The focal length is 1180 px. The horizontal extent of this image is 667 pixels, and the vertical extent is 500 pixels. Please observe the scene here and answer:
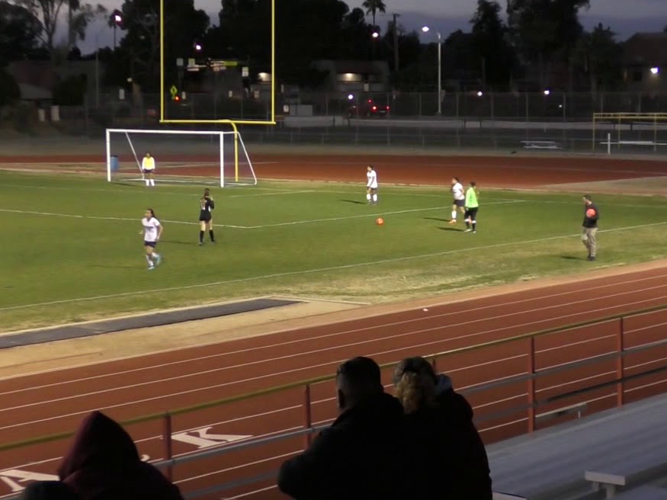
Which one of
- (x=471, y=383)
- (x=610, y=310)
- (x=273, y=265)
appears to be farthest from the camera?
(x=273, y=265)

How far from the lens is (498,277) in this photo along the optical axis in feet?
81.8

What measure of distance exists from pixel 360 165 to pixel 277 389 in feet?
176

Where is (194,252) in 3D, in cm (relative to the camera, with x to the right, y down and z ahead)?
(-343, 7, 2908)

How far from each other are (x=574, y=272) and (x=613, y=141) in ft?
151

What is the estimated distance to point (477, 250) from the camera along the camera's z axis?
1157 inches

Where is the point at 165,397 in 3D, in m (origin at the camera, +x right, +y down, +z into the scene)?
(-2.10, 1.84, 14.70)

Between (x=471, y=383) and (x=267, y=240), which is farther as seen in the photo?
(x=267, y=240)

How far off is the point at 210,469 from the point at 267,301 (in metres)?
10.7

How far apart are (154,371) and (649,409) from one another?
7193 millimetres

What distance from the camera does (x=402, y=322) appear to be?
19649 mm

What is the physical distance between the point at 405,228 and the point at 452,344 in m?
16.4

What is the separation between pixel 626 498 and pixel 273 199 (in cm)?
3603

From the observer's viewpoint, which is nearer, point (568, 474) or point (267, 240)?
point (568, 474)

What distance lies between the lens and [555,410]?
42.9ft

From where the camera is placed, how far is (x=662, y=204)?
40990mm

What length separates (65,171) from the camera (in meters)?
58.6

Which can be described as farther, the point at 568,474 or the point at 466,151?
the point at 466,151

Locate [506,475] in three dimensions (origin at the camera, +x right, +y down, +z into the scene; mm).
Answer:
(1287, 1675, 8786)

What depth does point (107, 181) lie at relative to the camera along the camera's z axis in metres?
52.1

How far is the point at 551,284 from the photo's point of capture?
77.6 feet

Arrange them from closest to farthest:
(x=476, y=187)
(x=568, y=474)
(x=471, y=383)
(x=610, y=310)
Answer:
1. (x=568, y=474)
2. (x=471, y=383)
3. (x=610, y=310)
4. (x=476, y=187)

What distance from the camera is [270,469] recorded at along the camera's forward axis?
11.4 meters
